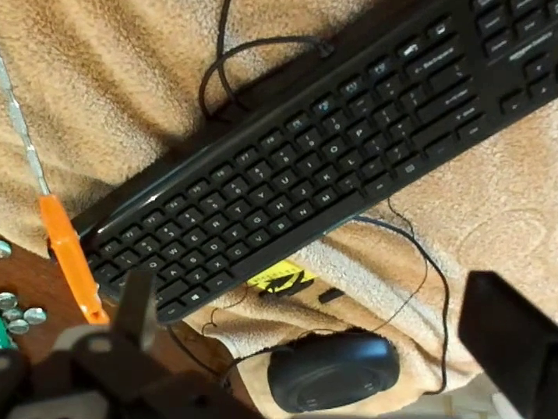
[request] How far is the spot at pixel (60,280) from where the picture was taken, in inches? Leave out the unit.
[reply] 18.3
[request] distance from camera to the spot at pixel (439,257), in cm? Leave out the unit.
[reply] 54.3
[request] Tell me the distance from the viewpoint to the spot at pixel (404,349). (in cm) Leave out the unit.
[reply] 61.0
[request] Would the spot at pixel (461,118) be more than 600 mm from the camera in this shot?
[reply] no
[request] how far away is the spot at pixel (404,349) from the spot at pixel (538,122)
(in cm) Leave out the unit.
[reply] 26.7
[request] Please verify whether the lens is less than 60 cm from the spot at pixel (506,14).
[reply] yes
